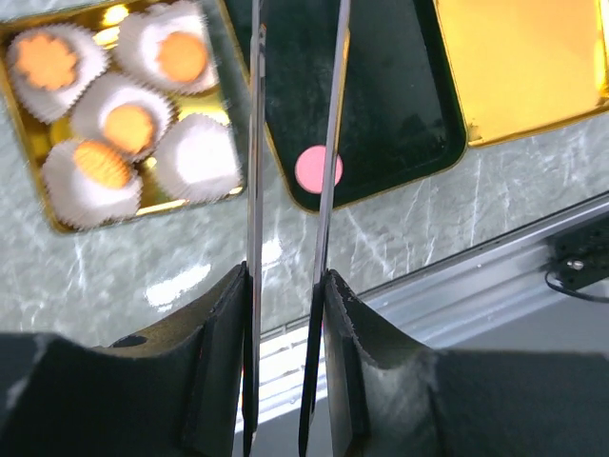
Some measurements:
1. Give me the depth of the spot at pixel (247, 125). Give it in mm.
357 mm
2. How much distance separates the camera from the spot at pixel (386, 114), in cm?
36.3 cm
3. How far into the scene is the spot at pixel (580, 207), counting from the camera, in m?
0.401 m
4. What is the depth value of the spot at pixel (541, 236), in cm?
40.4 cm
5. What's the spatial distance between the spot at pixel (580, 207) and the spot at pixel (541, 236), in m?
0.053 m
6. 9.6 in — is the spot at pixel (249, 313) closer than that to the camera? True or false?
True
